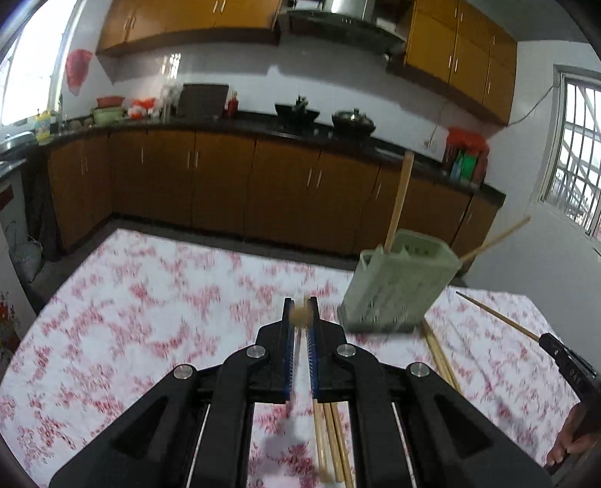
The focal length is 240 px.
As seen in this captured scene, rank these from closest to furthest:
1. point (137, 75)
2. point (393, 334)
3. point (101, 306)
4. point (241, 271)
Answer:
point (101, 306) < point (393, 334) < point (241, 271) < point (137, 75)

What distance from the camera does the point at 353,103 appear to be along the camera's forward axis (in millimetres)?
1591

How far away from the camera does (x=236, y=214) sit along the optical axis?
1.463 meters

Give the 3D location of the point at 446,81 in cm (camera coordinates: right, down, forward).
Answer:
(103.8, -116.6, 114.4)

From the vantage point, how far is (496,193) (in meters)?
1.435

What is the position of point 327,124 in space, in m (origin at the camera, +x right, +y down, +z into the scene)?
(0.212, -0.932, 1.678)

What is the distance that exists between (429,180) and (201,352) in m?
1.566

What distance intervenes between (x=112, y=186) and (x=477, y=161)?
2.959 m

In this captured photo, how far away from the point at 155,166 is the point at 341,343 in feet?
5.318

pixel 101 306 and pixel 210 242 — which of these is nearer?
pixel 101 306

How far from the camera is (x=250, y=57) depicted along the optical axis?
139.1 centimetres

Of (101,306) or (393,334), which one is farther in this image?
(393,334)

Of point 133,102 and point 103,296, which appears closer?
point 103,296

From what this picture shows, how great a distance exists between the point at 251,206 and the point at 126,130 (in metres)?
1.062

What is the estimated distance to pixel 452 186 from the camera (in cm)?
135.2

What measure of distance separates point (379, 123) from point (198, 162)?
139.3cm

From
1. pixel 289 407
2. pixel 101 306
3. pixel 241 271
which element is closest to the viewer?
pixel 289 407

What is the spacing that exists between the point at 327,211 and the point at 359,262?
46.93 inches

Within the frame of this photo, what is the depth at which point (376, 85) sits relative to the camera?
4.943 feet

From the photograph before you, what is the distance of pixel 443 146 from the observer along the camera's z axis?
5.645ft

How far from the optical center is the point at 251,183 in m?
1.362

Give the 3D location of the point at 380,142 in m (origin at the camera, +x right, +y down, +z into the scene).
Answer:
(0.652, -0.836, 1.735)

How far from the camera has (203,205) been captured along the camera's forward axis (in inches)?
56.08
